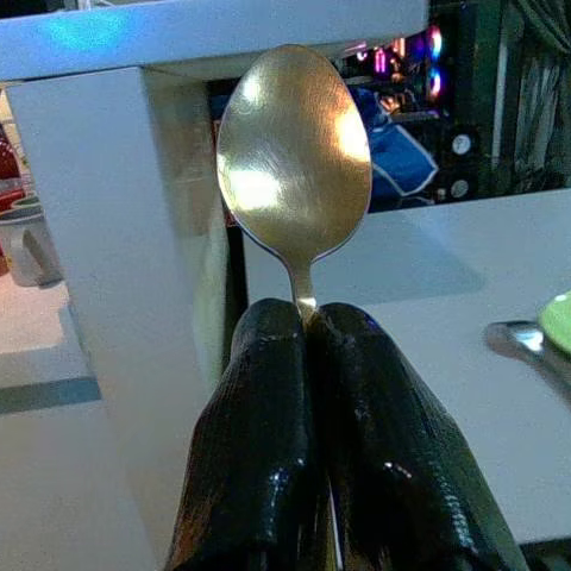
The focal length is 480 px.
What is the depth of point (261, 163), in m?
0.119
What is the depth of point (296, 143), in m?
0.120
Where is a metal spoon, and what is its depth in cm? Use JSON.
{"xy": [294, 155], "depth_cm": 12.0}
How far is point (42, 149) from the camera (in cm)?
32.0
